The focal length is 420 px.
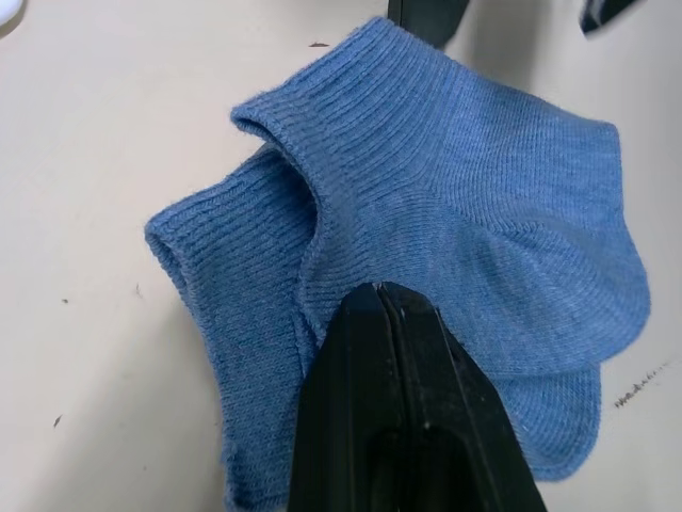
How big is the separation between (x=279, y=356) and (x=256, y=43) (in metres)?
0.128

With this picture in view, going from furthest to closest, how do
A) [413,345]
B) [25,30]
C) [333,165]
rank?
[25,30] > [333,165] > [413,345]

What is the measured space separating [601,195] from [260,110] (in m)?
0.098

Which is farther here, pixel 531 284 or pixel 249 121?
pixel 531 284

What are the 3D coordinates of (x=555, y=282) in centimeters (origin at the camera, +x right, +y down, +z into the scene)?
(5.1, 0.7, 10.0)

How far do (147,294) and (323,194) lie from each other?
0.059 m

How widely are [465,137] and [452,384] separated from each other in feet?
0.268

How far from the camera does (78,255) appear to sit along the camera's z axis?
4.53 inches

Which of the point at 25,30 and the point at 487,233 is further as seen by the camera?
the point at 25,30

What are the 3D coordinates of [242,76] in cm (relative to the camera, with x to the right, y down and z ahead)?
(-3.5, -6.3, 15.1)

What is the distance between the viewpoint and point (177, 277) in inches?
3.03

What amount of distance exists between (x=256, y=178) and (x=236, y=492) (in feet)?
0.191

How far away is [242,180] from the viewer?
0.264 ft

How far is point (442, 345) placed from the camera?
0.070 m

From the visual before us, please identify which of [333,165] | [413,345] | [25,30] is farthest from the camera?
[25,30]

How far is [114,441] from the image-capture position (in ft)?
0.308

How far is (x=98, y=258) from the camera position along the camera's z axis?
11.5 cm

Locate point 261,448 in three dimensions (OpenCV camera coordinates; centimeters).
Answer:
(-1.5, 3.7, 7.9)

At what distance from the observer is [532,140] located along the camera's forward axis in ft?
0.404

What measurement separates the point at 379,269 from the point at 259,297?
3.0 cm

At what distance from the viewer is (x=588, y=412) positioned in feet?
0.302

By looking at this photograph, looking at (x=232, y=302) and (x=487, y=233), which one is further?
(x=487, y=233)

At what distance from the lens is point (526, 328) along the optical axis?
98 mm
